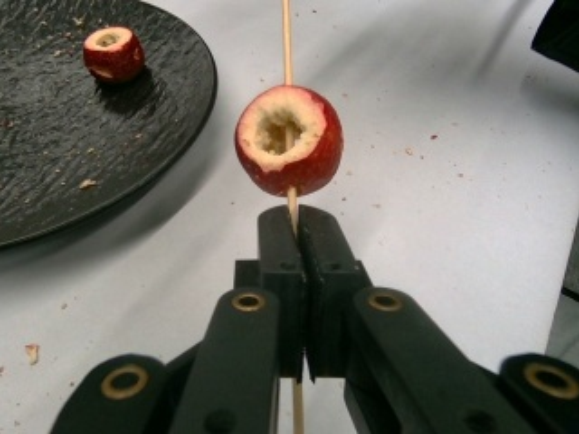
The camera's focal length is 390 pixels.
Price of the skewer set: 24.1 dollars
Operator: Looking at this photo, what's the depth of the cored red fruit at pixel 288,140? Use a full sentence.
Robot: The camera is 9.9 cm from the cored red fruit at pixel 288,140.
Operator: Which is nearer in depth, the spot at pixel 24,340 or the spot at pixel 149,22? Tell me briefly.
Robot: The spot at pixel 24,340 is closer.
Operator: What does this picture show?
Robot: It shows a robot-style gripper holding a skewer with a cored red fruit piece on it, near a black plate with a similar piece.
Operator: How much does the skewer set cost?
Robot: 24.1 dollars
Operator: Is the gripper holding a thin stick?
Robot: Yes, it is.
Operator: What's the depth of the plate at pixel 6,136 in this frame? Tell me briefly.
Robot: 17.7 cm, roughly.
Operator: Say which is more distant from the camera: the spot at pixel 189,198 or the spot at pixel 518,335. Tell me briefly.
Robot: Probably the spot at pixel 189,198.
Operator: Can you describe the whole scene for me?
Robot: A black gripper holds a thin wooden stick that runs through a hollowed-out piece of red fruit, above a white surface. To the left, a black plate holds another cored red piece. Small crumbs are scattered over the plate and the white surface.
